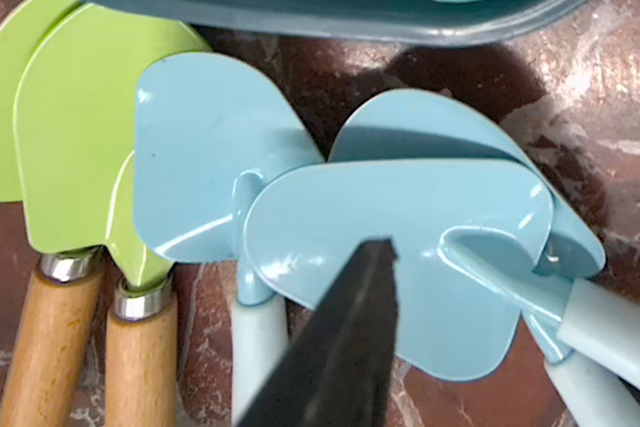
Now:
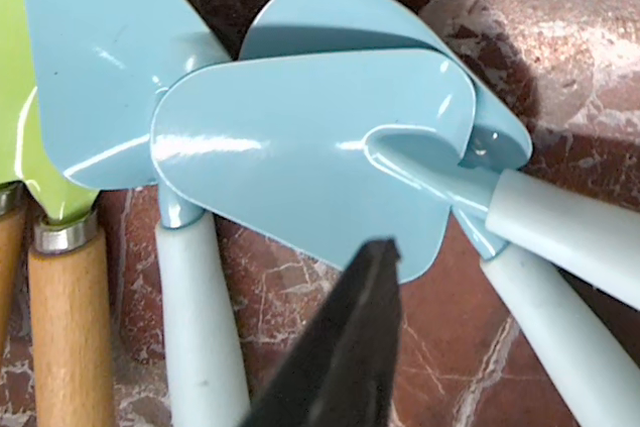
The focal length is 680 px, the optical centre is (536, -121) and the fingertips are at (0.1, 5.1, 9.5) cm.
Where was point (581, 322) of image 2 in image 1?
out of view
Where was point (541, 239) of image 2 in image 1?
[610, 353]
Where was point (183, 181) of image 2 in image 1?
[267, 269]
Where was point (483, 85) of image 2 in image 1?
[559, 195]
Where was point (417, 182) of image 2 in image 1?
[491, 284]
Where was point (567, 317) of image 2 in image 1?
out of view
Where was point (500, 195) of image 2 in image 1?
[573, 306]
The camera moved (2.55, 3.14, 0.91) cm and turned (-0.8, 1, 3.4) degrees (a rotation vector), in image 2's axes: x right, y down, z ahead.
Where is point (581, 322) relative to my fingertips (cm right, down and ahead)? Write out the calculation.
In image 1: out of view, so can't triangulate
Depth by eye ≈ 21.2 cm
Right of the camera ≈ 1.4 cm
Down from the camera ≈ 12.9 cm
From the fingertips = (right, down, depth) − fingertips = (1.4, 12.9, 21.2) − (0.1, 5.1, 9.5) = (1.3, 7.8, 11.7) cm
Would closing now pinch that exact spot? no
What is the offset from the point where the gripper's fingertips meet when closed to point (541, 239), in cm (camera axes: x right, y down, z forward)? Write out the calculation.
In image 1: (610, 353)
Lens distortion: small, but non-square pixels can throw off triangulation
Depth by eye ≈ 19.8 cm
Right of the camera ≈ 0.1 cm
Down from the camera ≈ 9.8 cm
From the fingertips = (right, down, depth) − fingertips = (0.1, 9.8, 19.8) − (0.1, 5.1, 9.5) = (0.0, 4.7, 10.3) cm
Would closing now pinch that exact spot? no
